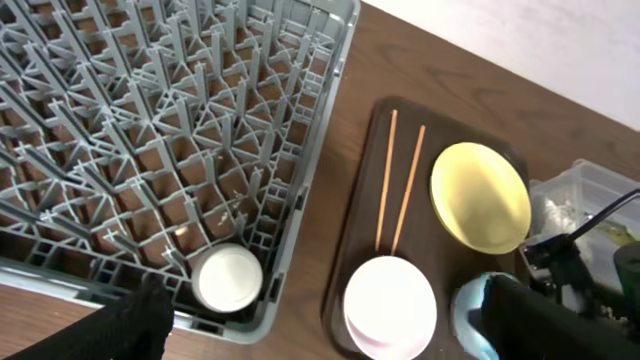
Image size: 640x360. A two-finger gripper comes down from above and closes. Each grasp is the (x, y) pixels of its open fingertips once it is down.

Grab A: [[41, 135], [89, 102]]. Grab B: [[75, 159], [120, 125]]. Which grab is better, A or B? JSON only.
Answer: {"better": "A", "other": "misses"}

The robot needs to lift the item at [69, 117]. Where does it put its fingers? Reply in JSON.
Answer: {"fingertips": [[58, 133], [89, 119]]}

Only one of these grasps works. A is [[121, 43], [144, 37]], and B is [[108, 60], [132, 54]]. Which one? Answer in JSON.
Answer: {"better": "B", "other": "finger_hits_object"}

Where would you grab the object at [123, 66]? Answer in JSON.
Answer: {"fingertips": [[105, 61], [135, 55]]}

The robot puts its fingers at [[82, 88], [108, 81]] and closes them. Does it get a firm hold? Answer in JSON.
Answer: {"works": true}

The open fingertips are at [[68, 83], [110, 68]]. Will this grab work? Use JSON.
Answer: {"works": true}

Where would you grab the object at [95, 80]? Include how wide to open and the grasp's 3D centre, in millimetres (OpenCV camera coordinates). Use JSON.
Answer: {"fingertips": [[79, 90], [111, 79]], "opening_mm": 37, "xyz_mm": [-288, -122, 409]}

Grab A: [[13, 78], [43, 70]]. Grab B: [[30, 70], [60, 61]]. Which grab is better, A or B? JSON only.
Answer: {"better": "B", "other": "finger_hits_object"}

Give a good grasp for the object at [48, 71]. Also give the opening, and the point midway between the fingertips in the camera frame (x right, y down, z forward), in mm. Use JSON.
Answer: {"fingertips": [[33, 77], [66, 66]], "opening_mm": 37, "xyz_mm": [-333, -133, 394]}

